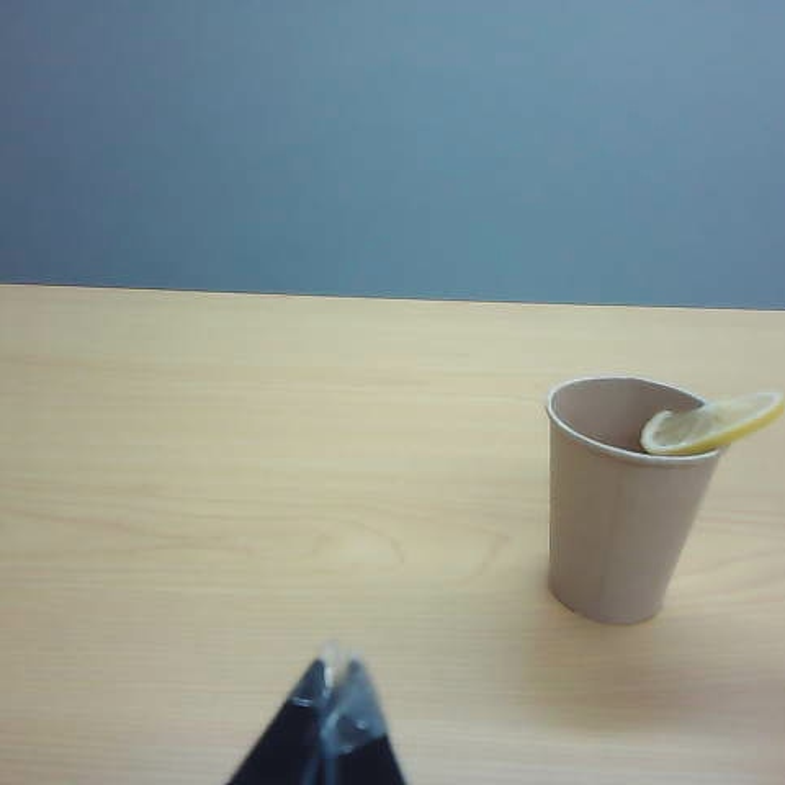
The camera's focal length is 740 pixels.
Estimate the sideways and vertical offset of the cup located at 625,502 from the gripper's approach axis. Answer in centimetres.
It's 9.6 cm to the right and 10.3 cm down in the gripper's frame.

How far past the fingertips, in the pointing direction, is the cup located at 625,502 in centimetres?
17.5 cm from the fingertips.

